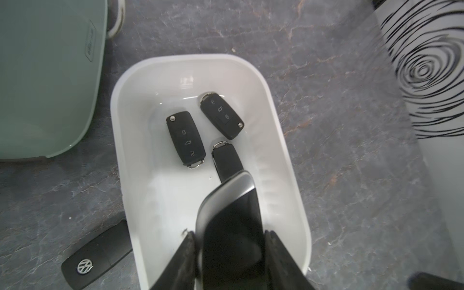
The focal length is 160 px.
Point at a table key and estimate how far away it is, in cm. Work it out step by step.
Position in the image: (96, 261)
Endpoints: (89, 241), (110, 269)
Span in the image = sqrt((110 - 89)**2 + (269 - 241)**2) = 35 px
True span ~ 3.4 cm
Distance = focal length * true span / span in the image = 160 * 3.4 / 35 = 15.5 cm
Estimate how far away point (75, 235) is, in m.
0.17
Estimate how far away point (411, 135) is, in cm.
35.4
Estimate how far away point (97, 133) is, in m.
0.20
